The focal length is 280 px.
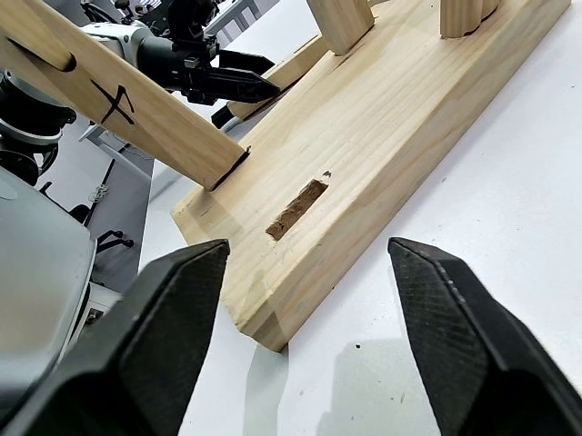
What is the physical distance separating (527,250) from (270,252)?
0.096 meters

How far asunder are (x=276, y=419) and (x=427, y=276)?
83 millimetres

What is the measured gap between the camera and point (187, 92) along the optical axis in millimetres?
294

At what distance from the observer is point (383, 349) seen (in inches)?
4.01

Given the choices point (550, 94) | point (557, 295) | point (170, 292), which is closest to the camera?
point (170, 292)

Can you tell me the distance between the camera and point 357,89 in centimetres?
17.0

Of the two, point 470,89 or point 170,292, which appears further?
point 470,89

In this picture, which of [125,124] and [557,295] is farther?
[125,124]

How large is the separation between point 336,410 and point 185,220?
15.0cm

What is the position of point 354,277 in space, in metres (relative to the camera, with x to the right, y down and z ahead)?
(0.025, 0.021, 0.126)

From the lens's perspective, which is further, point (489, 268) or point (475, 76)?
point (475, 76)

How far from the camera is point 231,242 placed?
146 millimetres

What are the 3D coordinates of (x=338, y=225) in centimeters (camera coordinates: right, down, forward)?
(1.6, -0.2, 11.6)

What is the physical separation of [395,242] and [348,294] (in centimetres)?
4.0

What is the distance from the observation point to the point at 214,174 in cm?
19.2

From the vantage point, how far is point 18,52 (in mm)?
129

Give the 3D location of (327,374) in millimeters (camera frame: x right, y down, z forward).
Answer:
(10, 56, 107)

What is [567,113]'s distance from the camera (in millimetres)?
115

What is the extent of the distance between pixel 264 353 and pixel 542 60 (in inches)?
7.97

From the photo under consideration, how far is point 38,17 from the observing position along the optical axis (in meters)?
0.124

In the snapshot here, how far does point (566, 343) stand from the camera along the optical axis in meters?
0.077

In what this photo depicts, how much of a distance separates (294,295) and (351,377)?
0.037 m

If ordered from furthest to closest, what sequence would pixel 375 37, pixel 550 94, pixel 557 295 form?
pixel 375 37, pixel 550 94, pixel 557 295
